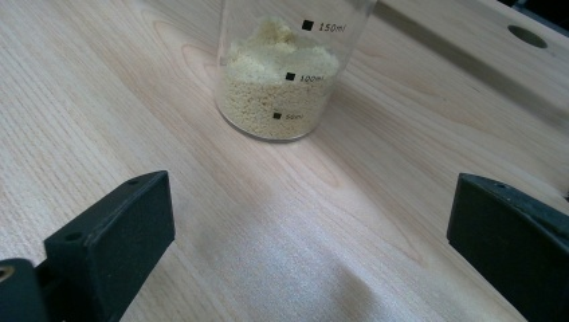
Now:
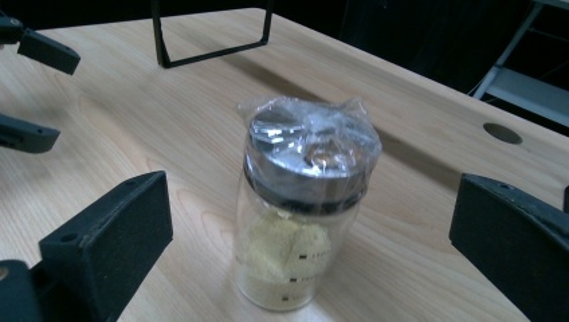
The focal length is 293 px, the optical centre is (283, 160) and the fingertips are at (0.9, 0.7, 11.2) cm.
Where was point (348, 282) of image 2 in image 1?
[348, 129]
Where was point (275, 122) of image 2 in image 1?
out of view
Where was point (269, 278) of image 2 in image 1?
[259, 80]
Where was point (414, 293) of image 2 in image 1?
[420, 149]
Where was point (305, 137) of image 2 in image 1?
out of view
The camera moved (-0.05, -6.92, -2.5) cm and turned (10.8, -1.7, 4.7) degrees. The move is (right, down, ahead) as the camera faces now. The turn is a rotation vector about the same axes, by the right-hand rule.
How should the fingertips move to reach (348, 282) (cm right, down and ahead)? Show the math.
In image 1: (348, 129)
Lens distortion: small
Corrected for the turn = (348, 129) rotated by (-10.8, 1.7, -4.7) degrees = (356, 179)
Parallax in y = 179 - 282 = -103 px
Pixels from centre = 179 - 160 = 19 px
Depth = (focal length · move down - pixels from centre · move ahead) / parallax = (293 · (-6.92) - 19 · (-2.5)) / (-103) = (-2027.56 - (-47.5)) / (-103) = -1980.06 / (-103) = 19.2 cm
Right of the camera = (x - centre x) · depth / focal length = (348 - 283) · 19.2 / 293 = 4.3 cm
Down from the camera = (y - centre y) · depth / focal length = (282 - 160) · 19.2 / 293 = 8.0 cm
From the fingertips = (right, down, depth) - fingertips = (4.3, 8.0, 19.2) - (0.9, 0.7, 11.2) = (3.4, 7.3, 8.0) cm
Between the fingers? no
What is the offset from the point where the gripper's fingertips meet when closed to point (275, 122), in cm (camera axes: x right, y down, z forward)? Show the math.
In image 1: out of view, so can't triangulate
Estimated depth ≈ 12.1 cm
Right of the camera = (x - centre x) · depth / focal length = (275 - 283) · 12.1 / 293 = -0.3 cm
Down from the camera = (y - centre y) · depth / focal length = (122 - 160) · 12.1 / 293 = -1.6 cm
From the fingertips = (right, down, depth) - fingertips = (-0.3, -1.6, 12.1) - (0.9, 0.7, 11.2) = (-1.2, -2.3, 0.9) cm
Between the fingers? no
